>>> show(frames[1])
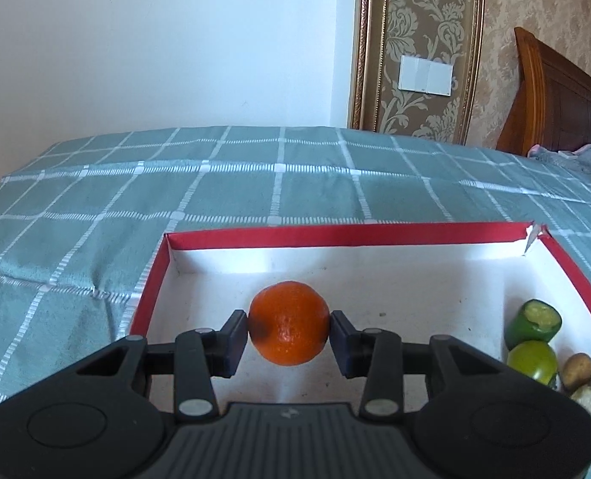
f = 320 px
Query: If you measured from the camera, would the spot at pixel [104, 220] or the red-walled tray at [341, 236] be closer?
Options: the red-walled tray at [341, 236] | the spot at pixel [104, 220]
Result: the red-walled tray at [341, 236]
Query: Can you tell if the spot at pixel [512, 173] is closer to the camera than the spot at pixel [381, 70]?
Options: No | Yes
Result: Yes
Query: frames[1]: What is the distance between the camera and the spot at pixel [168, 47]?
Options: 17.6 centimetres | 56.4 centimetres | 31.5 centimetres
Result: 56.4 centimetres
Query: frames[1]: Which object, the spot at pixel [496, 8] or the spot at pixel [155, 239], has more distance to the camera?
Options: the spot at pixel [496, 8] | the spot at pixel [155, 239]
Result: the spot at pixel [496, 8]
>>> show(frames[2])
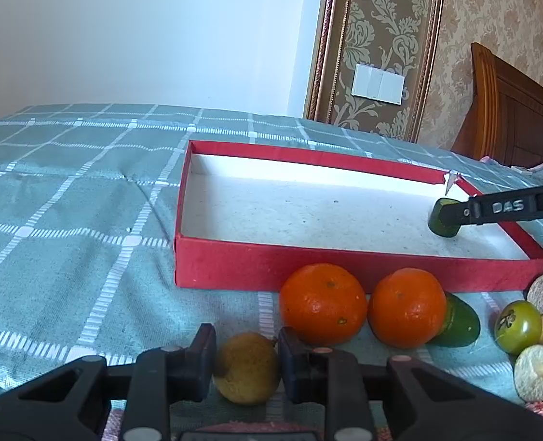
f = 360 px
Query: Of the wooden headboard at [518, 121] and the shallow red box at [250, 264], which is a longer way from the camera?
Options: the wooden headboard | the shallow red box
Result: the wooden headboard
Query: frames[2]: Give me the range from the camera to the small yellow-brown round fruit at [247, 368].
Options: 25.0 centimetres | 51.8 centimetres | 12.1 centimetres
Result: 12.1 centimetres
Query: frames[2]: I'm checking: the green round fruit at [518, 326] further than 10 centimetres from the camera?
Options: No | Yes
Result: Yes
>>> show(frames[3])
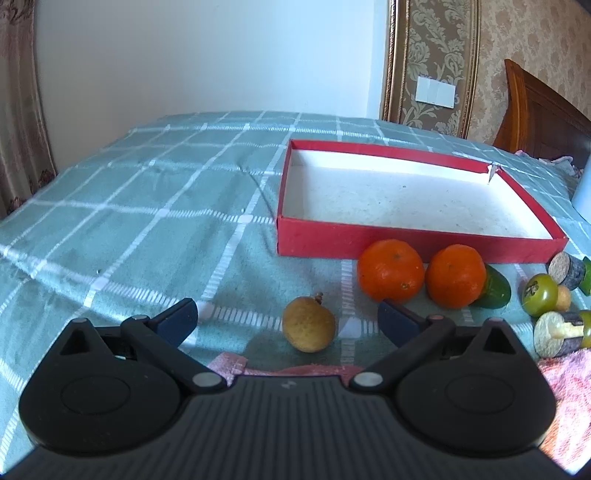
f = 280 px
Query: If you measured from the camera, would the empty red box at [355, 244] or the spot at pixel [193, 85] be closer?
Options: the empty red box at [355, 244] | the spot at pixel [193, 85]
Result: the empty red box at [355, 244]
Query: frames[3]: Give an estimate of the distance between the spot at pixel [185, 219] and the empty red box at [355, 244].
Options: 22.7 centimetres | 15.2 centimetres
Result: 15.2 centimetres
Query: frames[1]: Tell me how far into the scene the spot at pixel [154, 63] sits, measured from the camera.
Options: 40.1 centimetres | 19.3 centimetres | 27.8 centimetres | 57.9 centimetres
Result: 57.9 centimetres
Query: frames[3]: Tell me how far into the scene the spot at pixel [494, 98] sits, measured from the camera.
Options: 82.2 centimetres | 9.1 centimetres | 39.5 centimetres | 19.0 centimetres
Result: 82.2 centimetres
